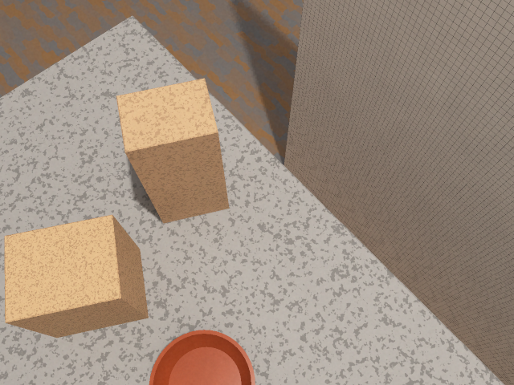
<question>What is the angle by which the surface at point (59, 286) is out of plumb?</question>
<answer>90 degrees</answer>
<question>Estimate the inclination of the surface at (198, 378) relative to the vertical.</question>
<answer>90 degrees</answer>
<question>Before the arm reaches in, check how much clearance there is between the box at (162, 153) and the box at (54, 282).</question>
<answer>3.2 cm</answer>
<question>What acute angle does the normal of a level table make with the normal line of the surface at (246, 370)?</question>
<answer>67 degrees</answer>
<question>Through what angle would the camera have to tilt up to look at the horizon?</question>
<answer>67 degrees</answer>
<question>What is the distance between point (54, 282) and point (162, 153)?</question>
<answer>11.7 cm</answer>
